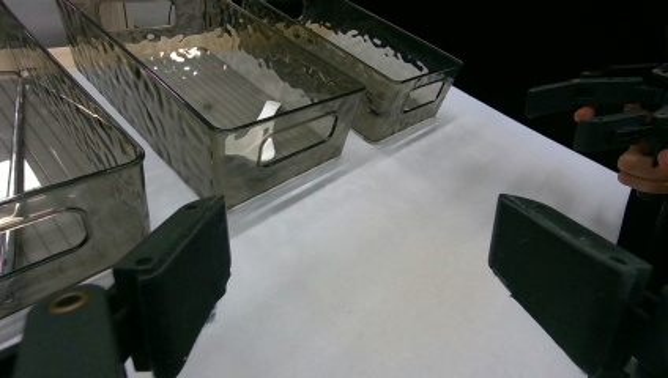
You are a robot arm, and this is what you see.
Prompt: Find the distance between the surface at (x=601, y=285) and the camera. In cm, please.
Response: 6.6 centimetres or so.

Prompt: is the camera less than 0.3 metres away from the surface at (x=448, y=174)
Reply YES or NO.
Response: NO

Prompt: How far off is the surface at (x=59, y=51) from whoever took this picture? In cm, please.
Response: Close to 36.1 centimetres.

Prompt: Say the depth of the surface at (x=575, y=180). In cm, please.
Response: Close to 44.2 centimetres.

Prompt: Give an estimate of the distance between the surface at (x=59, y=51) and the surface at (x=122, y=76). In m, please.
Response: It's about 0.160 metres.

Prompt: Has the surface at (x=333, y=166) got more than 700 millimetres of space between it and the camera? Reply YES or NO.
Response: NO

